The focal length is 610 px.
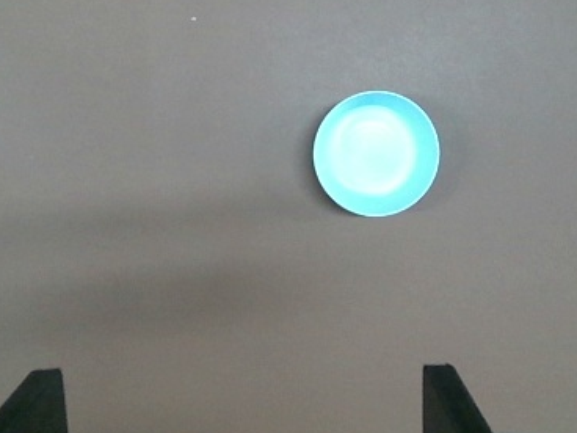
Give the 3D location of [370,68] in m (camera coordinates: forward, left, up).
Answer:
(0.605, -0.083, 0.151)

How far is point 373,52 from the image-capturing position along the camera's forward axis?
1.977 feet

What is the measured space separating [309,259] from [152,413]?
0.238m

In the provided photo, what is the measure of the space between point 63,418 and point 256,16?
20.10 inches

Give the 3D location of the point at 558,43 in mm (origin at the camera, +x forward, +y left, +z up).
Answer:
(597, -273, 175)

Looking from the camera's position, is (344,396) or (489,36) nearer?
(489,36)

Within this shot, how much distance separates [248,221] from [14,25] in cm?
31.5

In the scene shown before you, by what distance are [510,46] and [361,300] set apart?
0.301 metres

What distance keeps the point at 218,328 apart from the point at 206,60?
28.1 cm

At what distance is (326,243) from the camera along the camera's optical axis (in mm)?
637

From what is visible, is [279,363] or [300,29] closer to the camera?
[300,29]

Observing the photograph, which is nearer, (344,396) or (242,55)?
(242,55)

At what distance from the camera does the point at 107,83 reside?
0.613 metres

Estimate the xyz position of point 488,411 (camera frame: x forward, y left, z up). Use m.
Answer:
(0.663, -0.211, -0.205)

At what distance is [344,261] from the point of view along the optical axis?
640 millimetres

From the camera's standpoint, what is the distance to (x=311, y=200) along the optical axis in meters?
0.630

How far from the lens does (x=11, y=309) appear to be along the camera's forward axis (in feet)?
2.154

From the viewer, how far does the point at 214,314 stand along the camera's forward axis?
65.2 centimetres

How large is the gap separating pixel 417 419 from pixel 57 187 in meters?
0.452

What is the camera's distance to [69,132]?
0.623 meters

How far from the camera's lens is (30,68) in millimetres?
612
